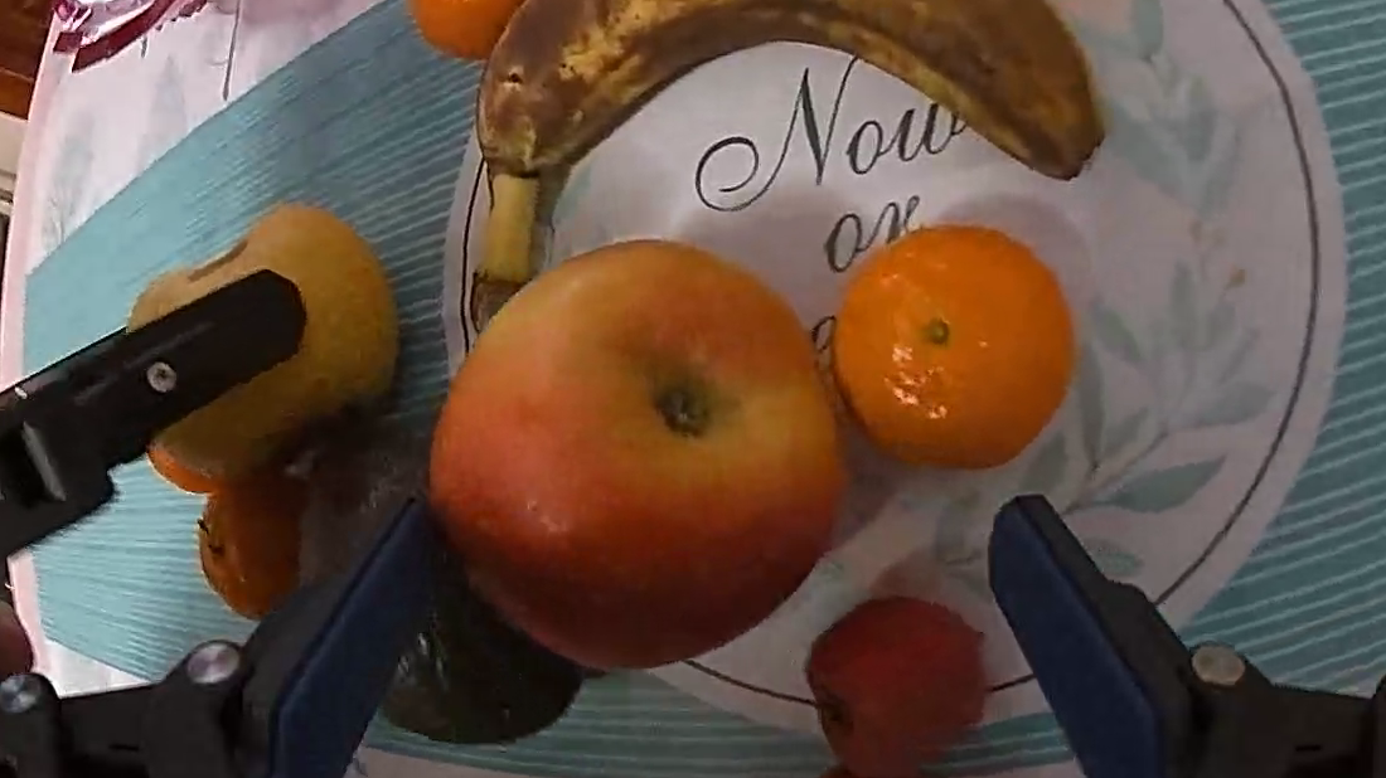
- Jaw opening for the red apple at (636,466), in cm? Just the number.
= 6
